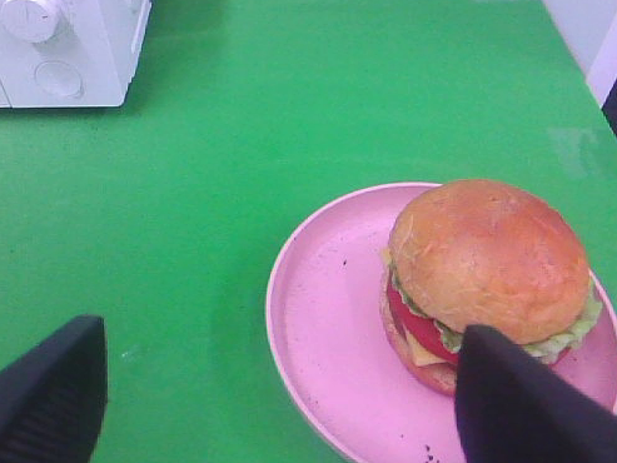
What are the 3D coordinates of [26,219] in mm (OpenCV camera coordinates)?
(-205, -9, 453)

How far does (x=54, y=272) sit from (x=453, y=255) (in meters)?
0.271

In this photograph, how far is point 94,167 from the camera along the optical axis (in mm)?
487

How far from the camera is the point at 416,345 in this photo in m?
0.352

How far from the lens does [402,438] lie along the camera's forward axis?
0.359 m

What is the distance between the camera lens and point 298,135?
51.5 centimetres

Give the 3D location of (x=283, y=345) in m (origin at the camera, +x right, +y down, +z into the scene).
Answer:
(-0.015, 0.070, 0.385)

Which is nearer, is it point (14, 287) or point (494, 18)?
point (14, 287)

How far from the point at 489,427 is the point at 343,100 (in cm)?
46.0

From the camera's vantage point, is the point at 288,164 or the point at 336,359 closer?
the point at 336,359

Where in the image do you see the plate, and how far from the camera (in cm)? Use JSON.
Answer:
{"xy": [326, 351], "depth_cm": 39.1}

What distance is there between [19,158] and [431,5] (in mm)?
424

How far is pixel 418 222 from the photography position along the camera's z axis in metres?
0.330

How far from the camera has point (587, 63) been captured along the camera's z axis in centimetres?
56.8

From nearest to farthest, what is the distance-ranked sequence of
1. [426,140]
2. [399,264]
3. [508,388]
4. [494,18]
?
1. [508,388]
2. [399,264]
3. [426,140]
4. [494,18]

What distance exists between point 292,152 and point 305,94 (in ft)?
0.242

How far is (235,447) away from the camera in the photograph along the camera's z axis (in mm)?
356

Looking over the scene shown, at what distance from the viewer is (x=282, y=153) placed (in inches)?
19.78

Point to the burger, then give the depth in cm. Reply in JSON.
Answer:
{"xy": [488, 280], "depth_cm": 29.9}
